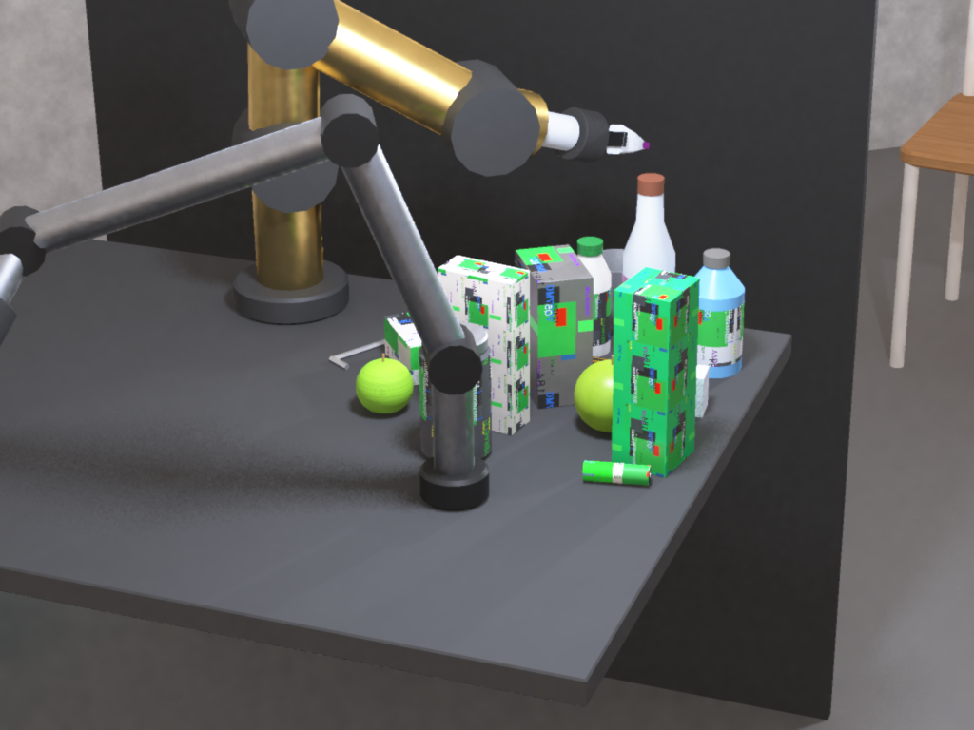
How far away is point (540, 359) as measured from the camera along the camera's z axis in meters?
2.431

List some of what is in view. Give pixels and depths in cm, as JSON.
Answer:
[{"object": "battery", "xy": [616, 472], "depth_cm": 228.3}, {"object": "hex key", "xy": [354, 352], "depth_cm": 259.0}]

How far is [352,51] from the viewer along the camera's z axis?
255.3 cm

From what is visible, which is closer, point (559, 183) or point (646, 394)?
point (646, 394)

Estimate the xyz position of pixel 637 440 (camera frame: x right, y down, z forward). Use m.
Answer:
(0.159, 0.080, 2.304)

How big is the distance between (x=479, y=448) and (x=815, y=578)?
1.002 m

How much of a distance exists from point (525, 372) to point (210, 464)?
0.357m

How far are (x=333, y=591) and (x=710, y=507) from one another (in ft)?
3.901

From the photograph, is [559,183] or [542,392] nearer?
[542,392]

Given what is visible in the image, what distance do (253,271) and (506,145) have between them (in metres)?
0.383

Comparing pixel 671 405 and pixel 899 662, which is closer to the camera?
pixel 671 405

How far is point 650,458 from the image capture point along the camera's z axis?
2304mm

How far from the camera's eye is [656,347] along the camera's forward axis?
224.7 centimetres

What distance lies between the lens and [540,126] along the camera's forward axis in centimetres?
262.5

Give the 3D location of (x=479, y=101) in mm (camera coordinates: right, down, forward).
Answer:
(-8, -308, 2546)

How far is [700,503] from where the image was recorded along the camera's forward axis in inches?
90.26

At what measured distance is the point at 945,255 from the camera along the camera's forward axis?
16.166 feet

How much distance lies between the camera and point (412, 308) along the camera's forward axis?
7.089 feet
